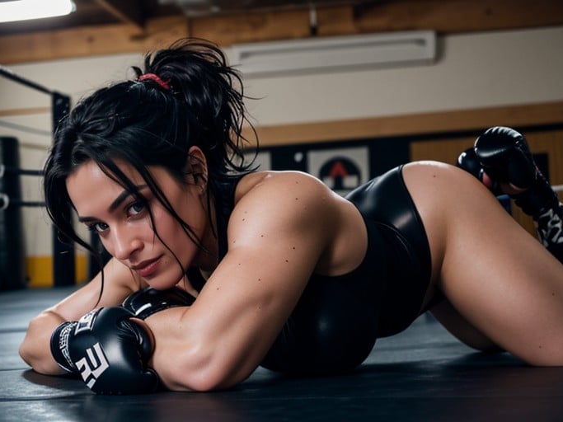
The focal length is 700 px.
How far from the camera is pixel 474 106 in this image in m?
5.95

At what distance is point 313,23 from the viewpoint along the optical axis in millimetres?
6111

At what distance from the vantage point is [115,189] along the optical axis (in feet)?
3.45

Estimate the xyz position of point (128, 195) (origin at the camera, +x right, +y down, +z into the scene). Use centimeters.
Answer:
(-23, -2, 105)

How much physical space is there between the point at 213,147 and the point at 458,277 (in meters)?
0.51

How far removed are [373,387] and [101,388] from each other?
43cm

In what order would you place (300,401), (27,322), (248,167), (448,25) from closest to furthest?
(300,401)
(248,167)
(27,322)
(448,25)

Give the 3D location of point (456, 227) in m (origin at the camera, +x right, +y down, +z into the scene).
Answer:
(0.33, 0.03, 1.32)

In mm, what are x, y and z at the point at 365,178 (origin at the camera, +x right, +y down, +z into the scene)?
(739, -286, 6173)

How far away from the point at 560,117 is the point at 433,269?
4.92 m

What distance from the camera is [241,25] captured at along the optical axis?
6227 millimetres

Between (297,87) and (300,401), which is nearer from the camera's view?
(300,401)

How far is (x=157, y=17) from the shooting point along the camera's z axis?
636cm

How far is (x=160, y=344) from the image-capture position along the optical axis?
42.8 inches

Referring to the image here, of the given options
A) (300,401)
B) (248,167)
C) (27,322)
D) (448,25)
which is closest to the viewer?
(300,401)

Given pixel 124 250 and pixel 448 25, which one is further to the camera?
pixel 448 25

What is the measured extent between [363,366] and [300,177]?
0.47 metres

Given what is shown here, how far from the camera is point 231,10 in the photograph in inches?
237

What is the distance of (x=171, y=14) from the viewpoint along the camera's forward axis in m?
6.34

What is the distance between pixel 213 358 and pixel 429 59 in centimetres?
532

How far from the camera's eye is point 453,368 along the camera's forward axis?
4.32ft

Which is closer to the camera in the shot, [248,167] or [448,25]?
[248,167]

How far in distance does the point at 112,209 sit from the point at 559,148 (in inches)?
213
